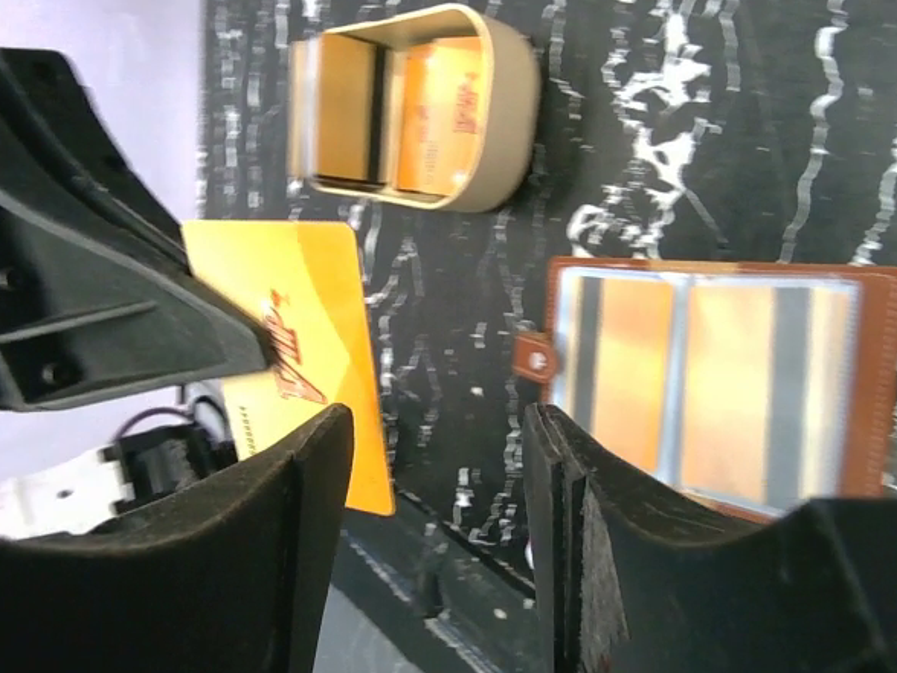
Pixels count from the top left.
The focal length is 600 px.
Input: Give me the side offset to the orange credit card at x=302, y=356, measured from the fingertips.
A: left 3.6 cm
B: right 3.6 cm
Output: A
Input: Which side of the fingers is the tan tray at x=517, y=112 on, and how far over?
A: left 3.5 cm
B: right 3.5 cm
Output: B
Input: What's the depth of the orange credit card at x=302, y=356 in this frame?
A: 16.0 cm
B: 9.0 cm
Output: A
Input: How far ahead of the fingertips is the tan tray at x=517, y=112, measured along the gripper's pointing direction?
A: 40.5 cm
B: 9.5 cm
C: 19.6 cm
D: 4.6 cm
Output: C
